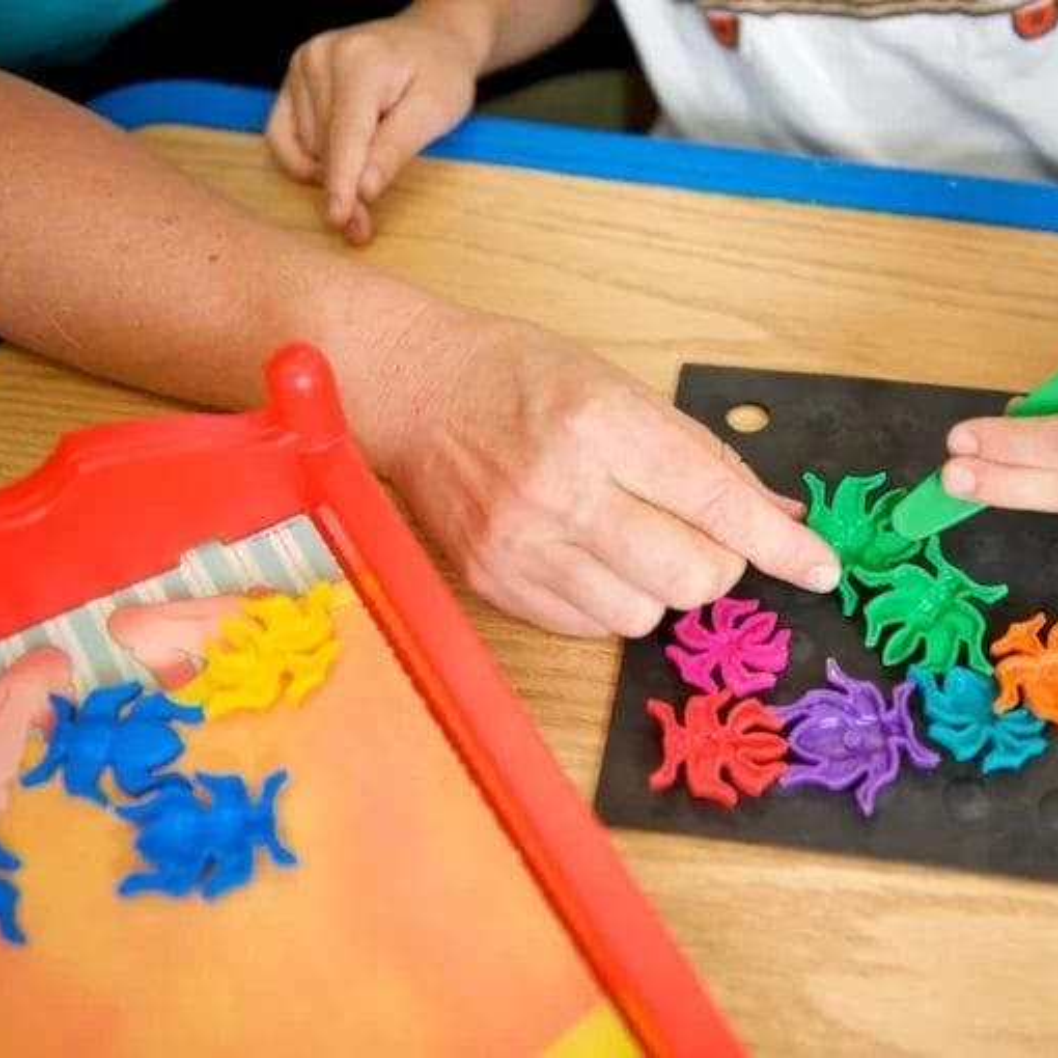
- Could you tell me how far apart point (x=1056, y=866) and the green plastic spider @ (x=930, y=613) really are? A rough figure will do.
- About 82 millimeters.
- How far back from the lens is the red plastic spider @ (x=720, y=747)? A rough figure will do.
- About 612 millimeters.
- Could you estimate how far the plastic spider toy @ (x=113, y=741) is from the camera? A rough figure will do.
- About 581 millimeters.
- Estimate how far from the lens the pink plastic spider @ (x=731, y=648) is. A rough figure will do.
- About 634 millimeters.
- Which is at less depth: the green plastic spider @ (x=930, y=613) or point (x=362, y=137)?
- The green plastic spider @ (x=930, y=613).
